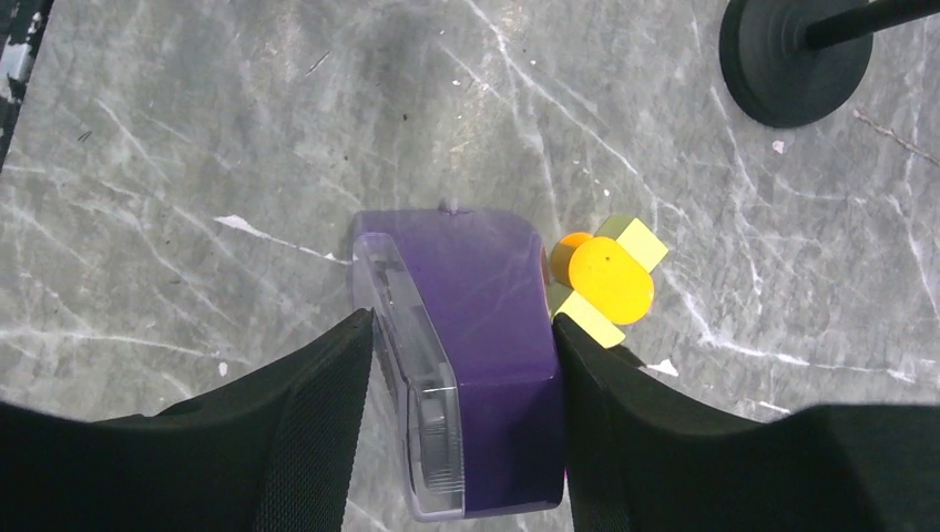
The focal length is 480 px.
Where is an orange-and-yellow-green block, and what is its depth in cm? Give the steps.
Pixel: (602, 290)
Edge pixels: (556, 244), (652, 301)
Apparent size = sqrt((652 - 556)^2 + (301 - 244)^2) = 112 px
Real size: about 6.9 cm
Distance from the camera = focal length * real size / apparent size = 480 * 6.9 / 112 = 29.6 cm
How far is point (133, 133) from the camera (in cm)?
25.8
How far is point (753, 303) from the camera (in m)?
0.355
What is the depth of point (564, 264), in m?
0.296
